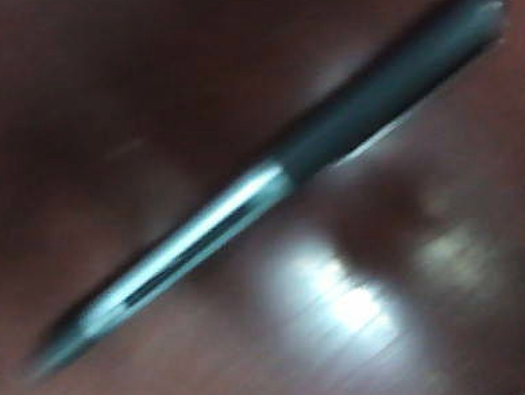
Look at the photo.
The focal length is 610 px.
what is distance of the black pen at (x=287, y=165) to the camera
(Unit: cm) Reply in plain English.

The black pen at (x=287, y=165) is at a depth of 14.8 centimetres.

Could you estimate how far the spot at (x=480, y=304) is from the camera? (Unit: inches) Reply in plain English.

Along the camera's viewing axis, the spot at (x=480, y=304) is 6.2 inches out.

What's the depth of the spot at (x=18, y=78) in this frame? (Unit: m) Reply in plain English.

Measured from the camera, the spot at (x=18, y=78) is 0.151 metres away.

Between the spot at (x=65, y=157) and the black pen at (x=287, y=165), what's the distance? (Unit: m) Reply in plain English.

distance from the spot at (x=65, y=157) to the black pen at (x=287, y=165) is roughly 0.057 metres

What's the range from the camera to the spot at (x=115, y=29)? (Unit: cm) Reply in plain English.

The spot at (x=115, y=29) appears at a camera distance of 14.7 centimetres.

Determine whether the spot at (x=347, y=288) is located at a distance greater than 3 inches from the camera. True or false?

true

